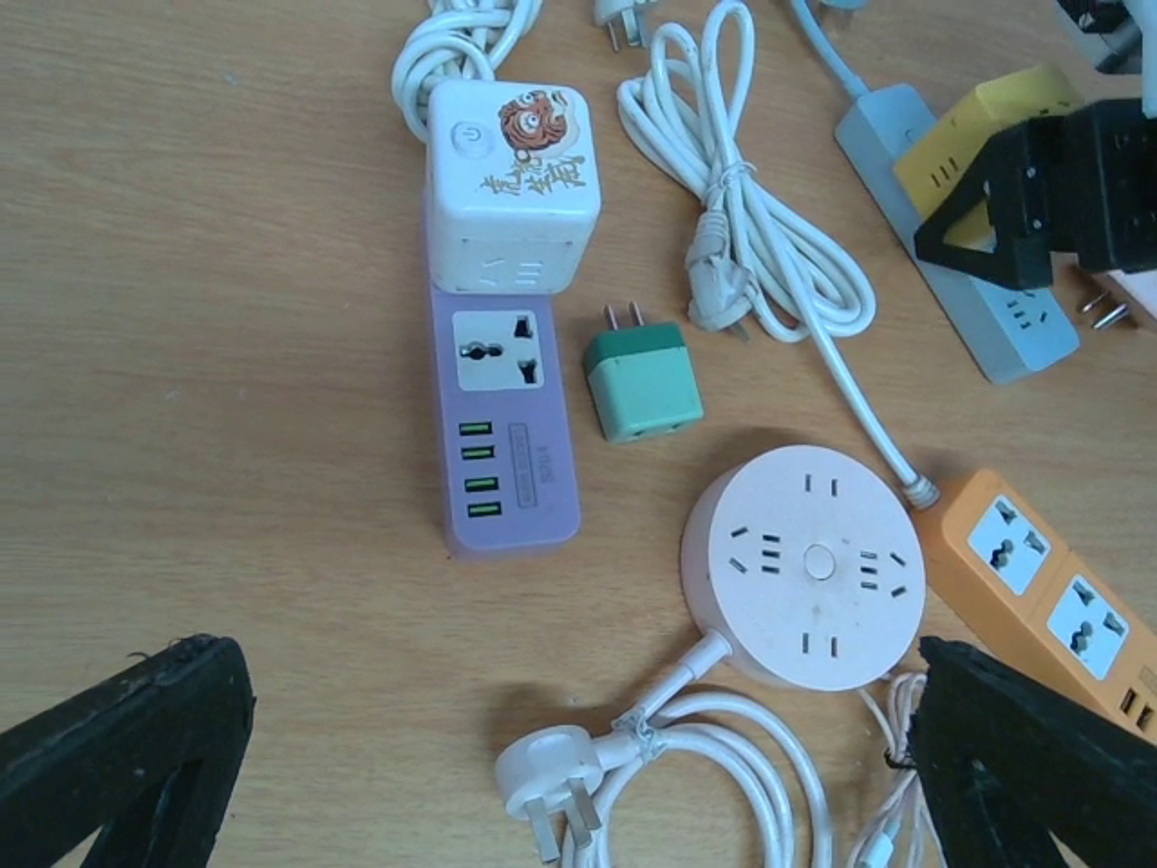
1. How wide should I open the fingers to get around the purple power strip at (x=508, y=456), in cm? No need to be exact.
Roughly 5 cm.
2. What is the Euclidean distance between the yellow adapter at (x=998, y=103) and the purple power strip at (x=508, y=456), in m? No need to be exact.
Roughly 0.27 m.
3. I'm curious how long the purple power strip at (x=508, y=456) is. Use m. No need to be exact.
Roughly 0.10 m.
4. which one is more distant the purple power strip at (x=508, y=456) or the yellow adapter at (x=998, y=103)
The yellow adapter.
